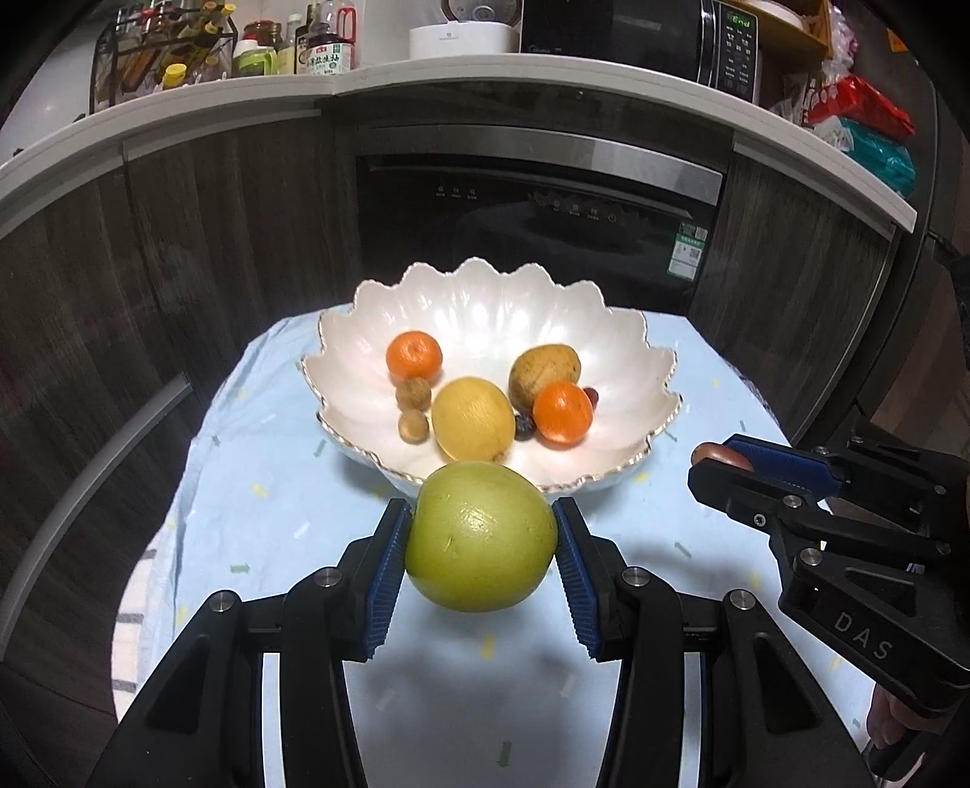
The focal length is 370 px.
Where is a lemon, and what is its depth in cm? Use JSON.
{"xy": [473, 417], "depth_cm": 22.8}
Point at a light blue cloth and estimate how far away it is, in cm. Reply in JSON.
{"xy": [254, 485], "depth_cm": 23.2}
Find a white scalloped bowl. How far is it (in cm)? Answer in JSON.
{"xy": [642, 363], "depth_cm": 29.4}
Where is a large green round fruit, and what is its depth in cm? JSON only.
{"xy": [481, 536], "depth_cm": 9.1}
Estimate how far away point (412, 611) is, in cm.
18.6
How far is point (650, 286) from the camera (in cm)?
50.1
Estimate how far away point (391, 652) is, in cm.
16.7
